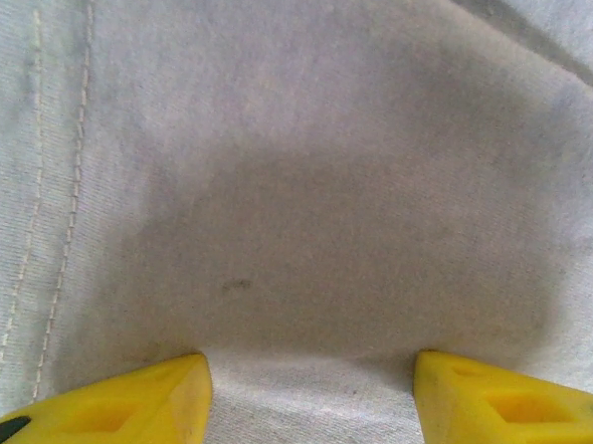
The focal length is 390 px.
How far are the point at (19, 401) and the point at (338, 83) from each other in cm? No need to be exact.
11 cm
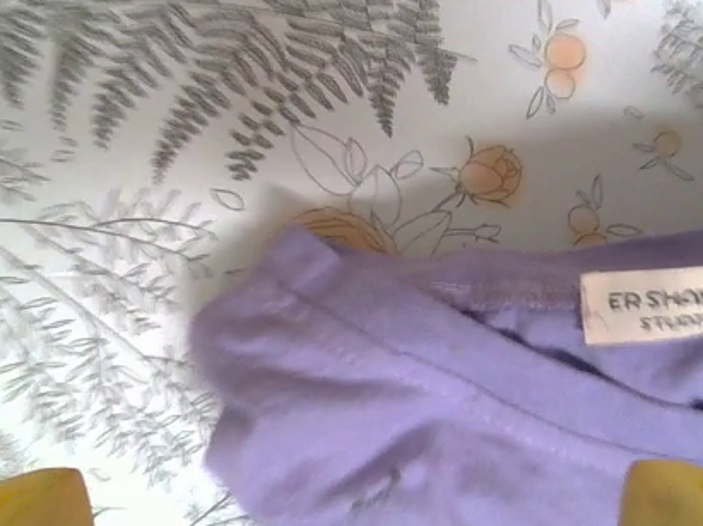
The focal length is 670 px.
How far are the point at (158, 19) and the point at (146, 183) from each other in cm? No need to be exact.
5 cm
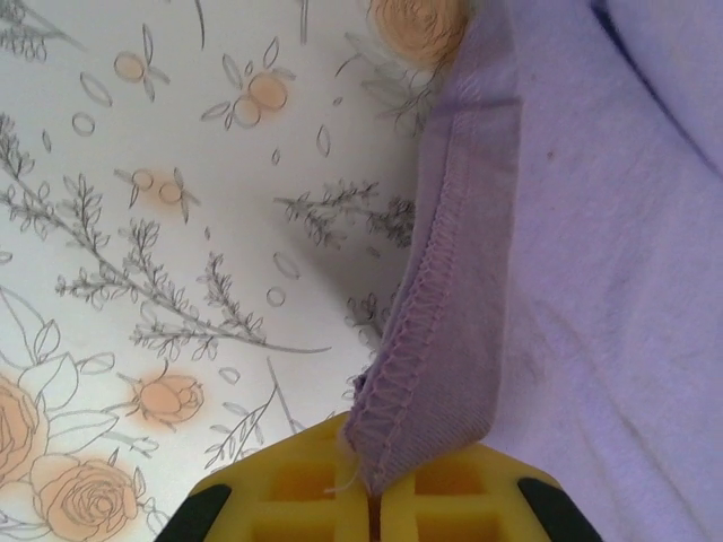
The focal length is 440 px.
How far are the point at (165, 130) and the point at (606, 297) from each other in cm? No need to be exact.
18 cm
